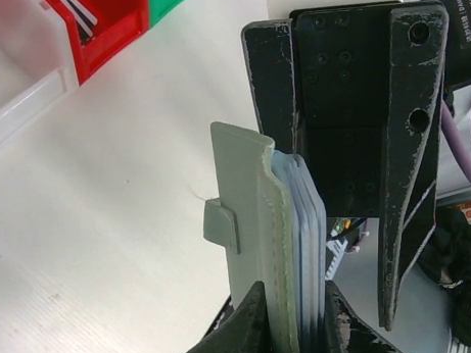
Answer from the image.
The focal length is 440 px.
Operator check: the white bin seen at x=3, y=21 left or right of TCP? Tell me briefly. Left, no doubt.
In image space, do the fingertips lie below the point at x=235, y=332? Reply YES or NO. NO.
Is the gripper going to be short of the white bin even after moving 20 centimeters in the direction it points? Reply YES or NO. YES.
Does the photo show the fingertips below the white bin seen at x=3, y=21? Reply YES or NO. YES.
